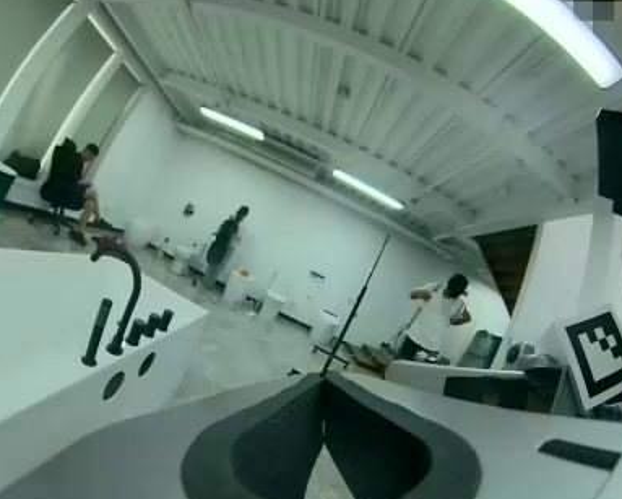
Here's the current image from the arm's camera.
Which one is more in the foreground, the surface at column 125, row 325 or the surface at column 119, row 164?
Answer:
surface at column 125, row 325
the depth at the surface at column 215, row 269 (m)? Digits only.
Answer:
4.01
what depth is the surface at column 353, row 33 at
I need it in m. Digits only.
Answer:
1.56
